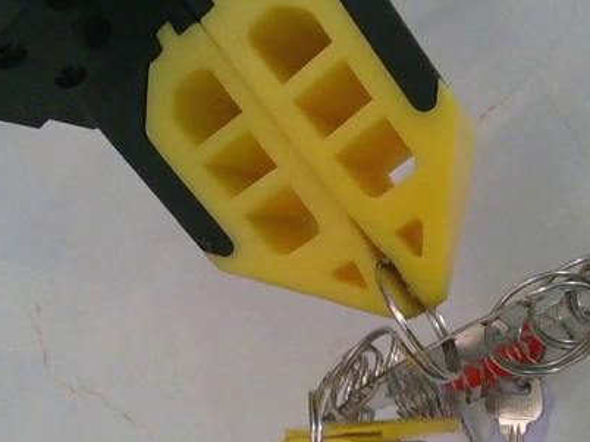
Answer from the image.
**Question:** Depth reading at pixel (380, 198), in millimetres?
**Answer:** Its depth is about 95 mm.

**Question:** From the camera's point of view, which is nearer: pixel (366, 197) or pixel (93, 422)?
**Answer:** Pixel (366, 197) is the nearer one.

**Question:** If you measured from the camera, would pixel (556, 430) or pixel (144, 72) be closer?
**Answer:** pixel (144, 72)

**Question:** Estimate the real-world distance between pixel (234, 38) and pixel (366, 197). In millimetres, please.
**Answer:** It's about 33 mm.

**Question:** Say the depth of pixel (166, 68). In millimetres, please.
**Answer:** It's about 97 mm away.

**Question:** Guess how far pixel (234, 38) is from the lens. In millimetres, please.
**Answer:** That's 93 mm.

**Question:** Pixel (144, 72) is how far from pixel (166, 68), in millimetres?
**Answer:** I get 4 mm.

